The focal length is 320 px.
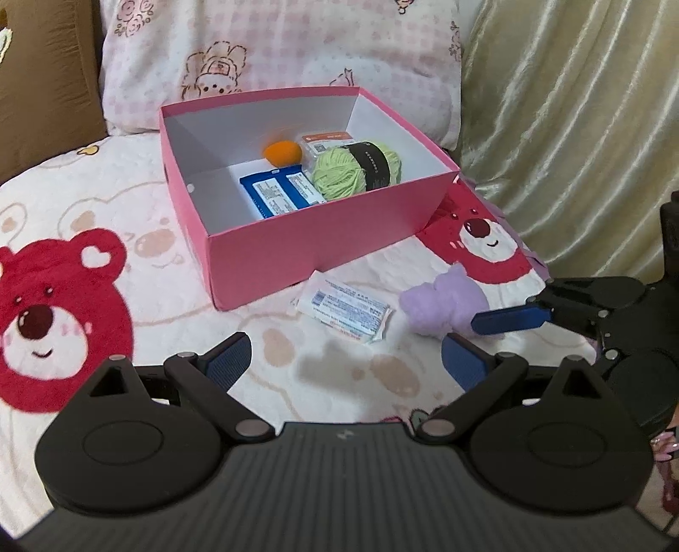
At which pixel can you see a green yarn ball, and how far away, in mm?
(357, 174), 342 mm

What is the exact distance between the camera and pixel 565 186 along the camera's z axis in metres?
0.58

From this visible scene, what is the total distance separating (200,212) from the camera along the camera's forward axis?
13.17 inches

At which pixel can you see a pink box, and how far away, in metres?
(323, 250), 0.291 metres

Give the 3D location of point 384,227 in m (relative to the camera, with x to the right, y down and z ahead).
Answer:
(0.044, -0.039, 0.330)

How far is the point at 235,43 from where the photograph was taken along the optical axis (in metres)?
0.36

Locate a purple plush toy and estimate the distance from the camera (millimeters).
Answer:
(446, 304), 304 millimeters

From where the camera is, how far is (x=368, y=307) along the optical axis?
29.4cm

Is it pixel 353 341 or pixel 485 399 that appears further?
pixel 353 341

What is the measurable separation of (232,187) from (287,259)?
16.2cm

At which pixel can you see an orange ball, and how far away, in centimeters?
(282,153), 39.0 centimeters

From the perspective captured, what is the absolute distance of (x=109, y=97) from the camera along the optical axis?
0.33 metres

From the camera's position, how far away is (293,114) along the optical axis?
383mm

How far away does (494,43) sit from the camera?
2.030 ft

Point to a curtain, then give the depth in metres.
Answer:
[573,105], 0.500 metres

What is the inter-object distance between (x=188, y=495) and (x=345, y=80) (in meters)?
0.51

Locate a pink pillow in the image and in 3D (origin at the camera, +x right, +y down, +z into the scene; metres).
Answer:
(271, 55), at (-0.104, -0.309, 0.389)

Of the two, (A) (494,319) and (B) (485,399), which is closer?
(B) (485,399)

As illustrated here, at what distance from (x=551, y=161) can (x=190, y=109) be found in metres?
0.71

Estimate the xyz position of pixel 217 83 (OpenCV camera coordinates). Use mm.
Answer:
(-181, -262, 380)

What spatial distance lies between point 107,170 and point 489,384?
46.1 cm

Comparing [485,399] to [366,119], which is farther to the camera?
[366,119]

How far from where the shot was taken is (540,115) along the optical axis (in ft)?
2.06
